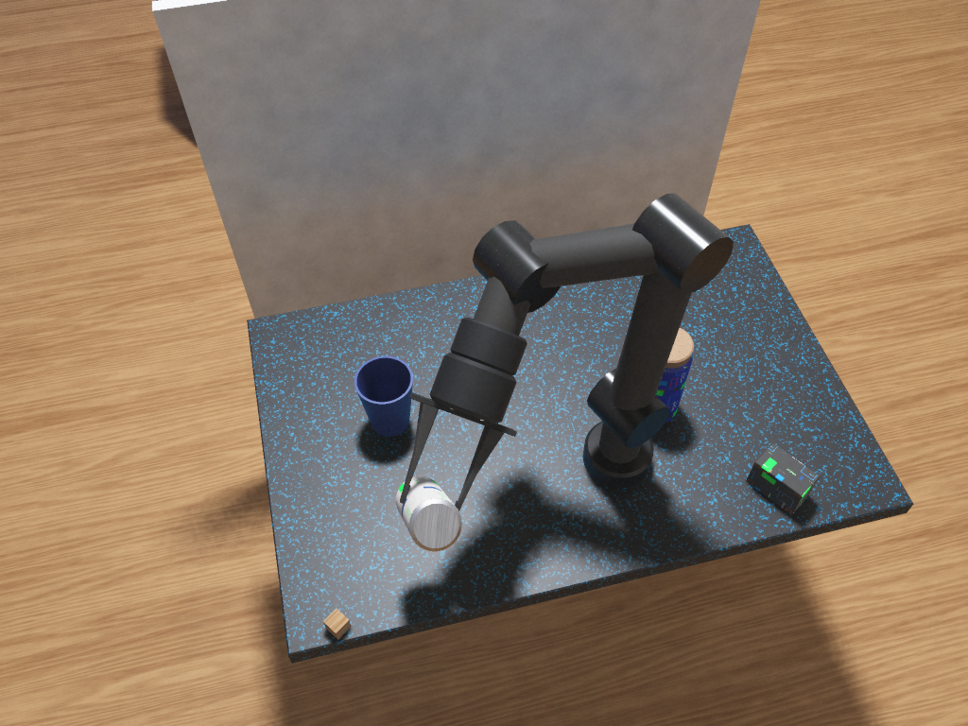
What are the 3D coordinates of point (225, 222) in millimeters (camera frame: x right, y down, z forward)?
(-396, -215, 1397)

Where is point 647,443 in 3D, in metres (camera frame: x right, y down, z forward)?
(0.211, 0.105, 1.182)

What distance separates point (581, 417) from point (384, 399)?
0.271m

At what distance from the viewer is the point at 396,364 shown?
1194 mm

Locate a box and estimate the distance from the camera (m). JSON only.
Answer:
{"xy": [782, 478], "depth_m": 1.133}

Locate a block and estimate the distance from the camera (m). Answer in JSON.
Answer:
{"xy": [337, 624], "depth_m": 1.058}

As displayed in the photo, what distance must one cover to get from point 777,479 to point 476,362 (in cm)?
45.0

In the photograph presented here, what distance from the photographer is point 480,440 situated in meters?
0.972

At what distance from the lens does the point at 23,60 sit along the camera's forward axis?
2843 millimetres

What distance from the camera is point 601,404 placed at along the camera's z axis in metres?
1.092

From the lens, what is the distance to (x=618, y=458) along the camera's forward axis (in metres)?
1.156

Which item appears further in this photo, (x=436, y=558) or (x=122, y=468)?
(x=122, y=468)

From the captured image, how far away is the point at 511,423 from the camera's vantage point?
124.3 centimetres

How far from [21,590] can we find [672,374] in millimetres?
1415

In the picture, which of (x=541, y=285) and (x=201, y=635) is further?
(x=201, y=635)

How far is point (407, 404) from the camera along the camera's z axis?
3.886 feet

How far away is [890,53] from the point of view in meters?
2.838

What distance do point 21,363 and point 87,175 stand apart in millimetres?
646
